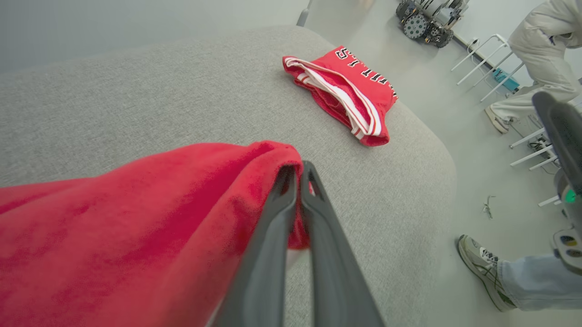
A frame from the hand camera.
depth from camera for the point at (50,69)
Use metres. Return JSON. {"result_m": 0.232}
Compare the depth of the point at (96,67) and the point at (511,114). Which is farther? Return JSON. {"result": "point at (511,114)"}
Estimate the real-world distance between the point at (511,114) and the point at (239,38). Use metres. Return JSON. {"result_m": 2.831}
